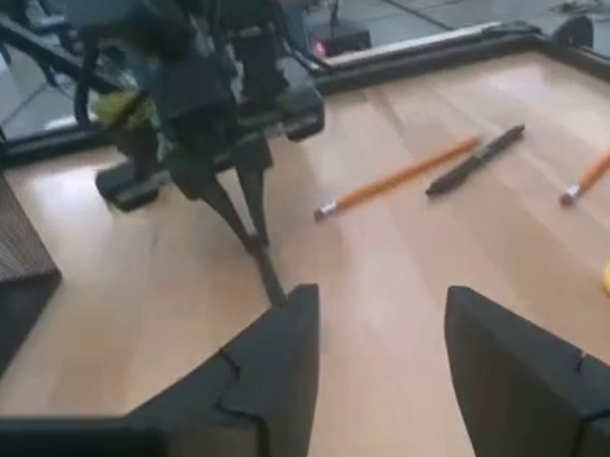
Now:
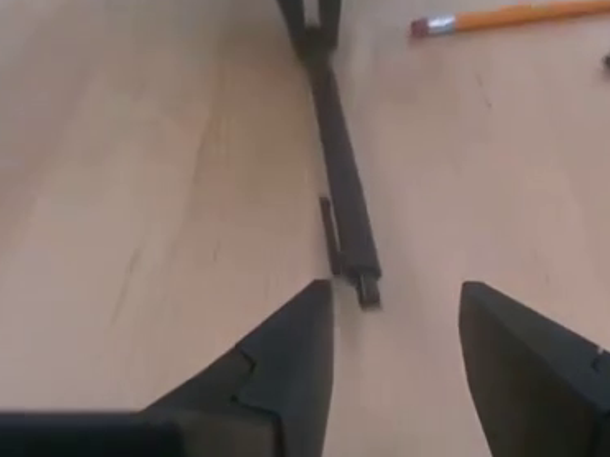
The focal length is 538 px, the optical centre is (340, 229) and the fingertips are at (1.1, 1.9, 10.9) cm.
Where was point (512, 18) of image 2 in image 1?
[372, 189]
